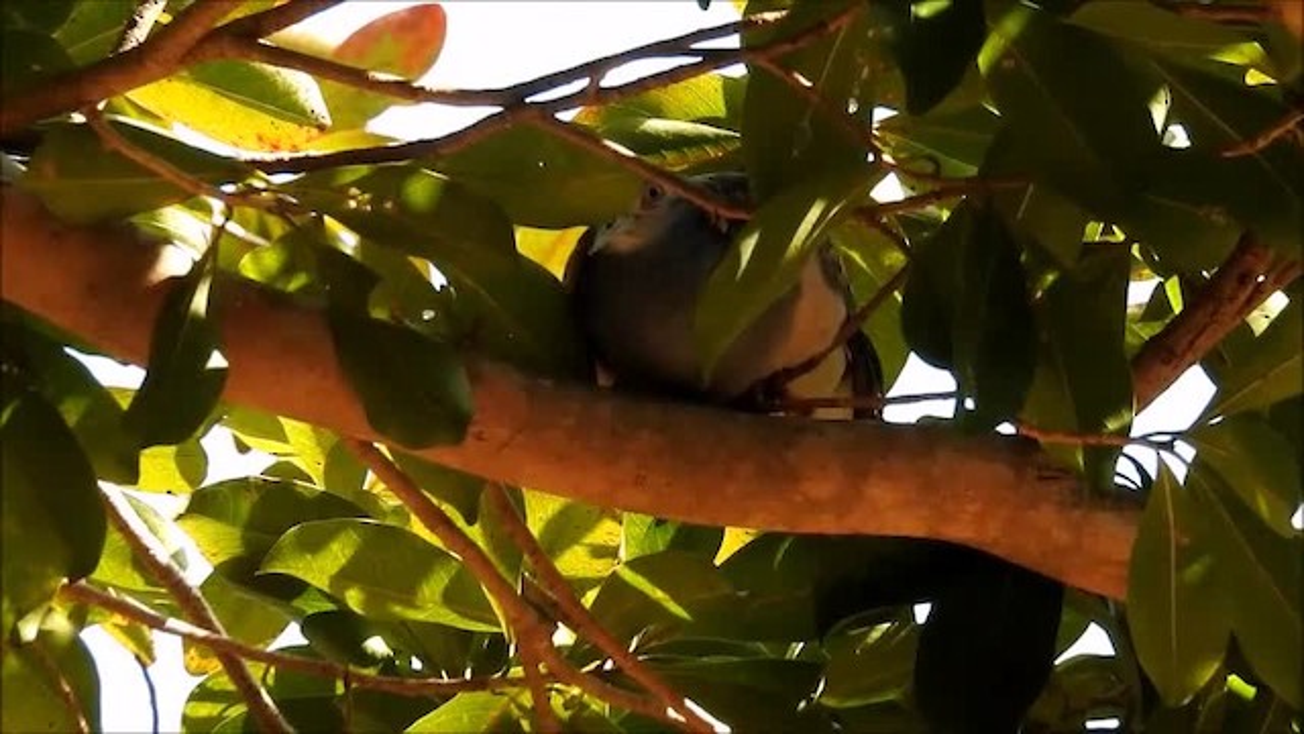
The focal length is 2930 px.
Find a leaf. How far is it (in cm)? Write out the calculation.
Pixel: (461, 257)
Edges: (345, 170), (585, 363)
Apparent span = √((585 - 345)² + (363 - 170)²) = 308 px
Physical span ≈ 10.5 cm
Depth = focal length · physical span / apparent span = 2930 · 10.5 / 308 = 99.9 cm
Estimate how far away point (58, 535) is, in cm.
93.8
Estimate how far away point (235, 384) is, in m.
0.969
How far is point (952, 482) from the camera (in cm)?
101.3
